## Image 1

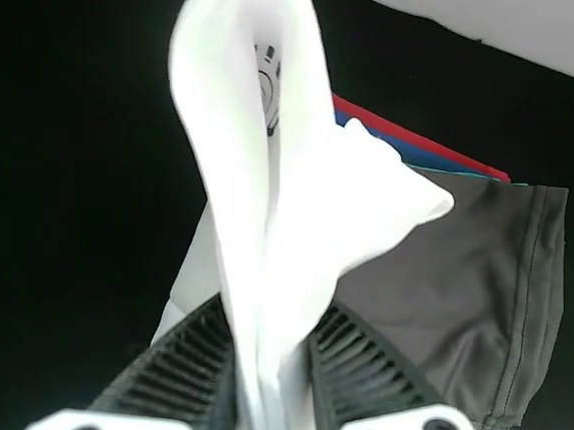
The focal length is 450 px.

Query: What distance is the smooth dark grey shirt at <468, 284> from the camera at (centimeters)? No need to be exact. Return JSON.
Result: {"answer_cm": 33}
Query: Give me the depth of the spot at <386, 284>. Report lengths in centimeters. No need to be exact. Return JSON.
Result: {"answer_cm": 31}
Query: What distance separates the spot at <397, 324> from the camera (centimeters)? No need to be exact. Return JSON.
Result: {"answer_cm": 31}
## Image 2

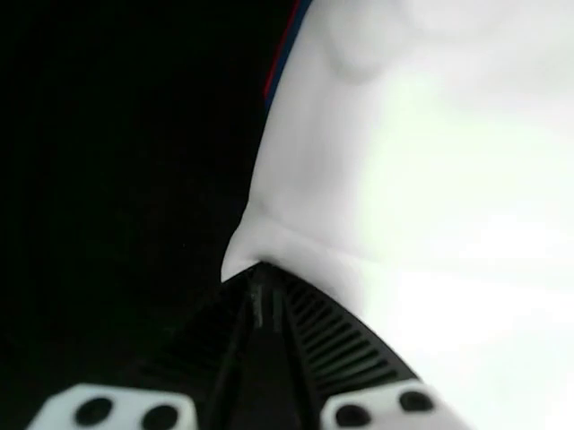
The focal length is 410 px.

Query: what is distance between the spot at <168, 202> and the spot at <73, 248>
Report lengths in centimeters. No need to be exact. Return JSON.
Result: {"answer_cm": 5}
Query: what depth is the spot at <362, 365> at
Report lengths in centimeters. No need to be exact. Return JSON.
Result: {"answer_cm": 9}
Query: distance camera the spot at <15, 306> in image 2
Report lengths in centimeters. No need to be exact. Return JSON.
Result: {"answer_cm": 19}
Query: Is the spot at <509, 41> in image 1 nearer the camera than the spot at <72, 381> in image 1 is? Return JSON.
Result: {"answer": false}
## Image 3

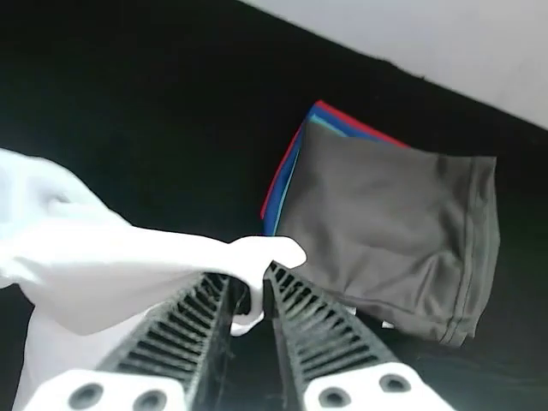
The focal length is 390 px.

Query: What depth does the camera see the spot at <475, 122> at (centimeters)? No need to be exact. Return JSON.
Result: {"answer_cm": 48}
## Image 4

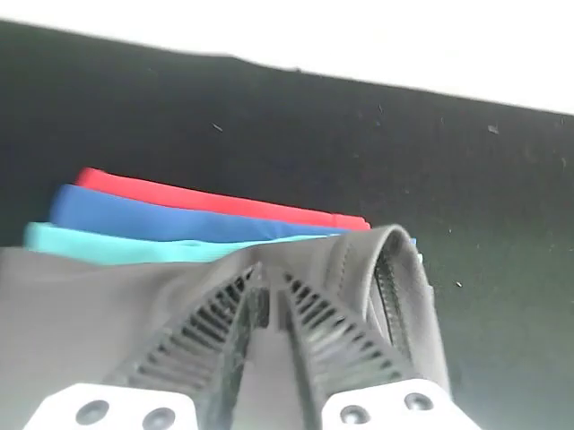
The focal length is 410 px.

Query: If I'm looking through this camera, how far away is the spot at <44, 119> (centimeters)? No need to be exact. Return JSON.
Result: {"answer_cm": 24}
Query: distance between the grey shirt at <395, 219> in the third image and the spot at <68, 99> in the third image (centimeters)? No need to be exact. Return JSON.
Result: {"answer_cm": 32}
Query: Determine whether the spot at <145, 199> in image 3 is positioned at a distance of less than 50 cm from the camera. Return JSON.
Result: {"answer": true}
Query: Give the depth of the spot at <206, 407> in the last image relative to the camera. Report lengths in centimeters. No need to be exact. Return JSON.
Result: {"answer_cm": 7}
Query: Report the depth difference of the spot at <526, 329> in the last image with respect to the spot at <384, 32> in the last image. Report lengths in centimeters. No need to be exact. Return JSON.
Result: {"answer_cm": -6}
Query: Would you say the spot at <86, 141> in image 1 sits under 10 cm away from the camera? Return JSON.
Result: {"answer": false}
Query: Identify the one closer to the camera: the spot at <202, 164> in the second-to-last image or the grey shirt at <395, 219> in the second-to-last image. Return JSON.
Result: {"answer": "grey shirt at <395, 219> in the second-to-last image"}
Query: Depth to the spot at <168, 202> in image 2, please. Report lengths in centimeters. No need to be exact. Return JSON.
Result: {"answer_cm": 18}
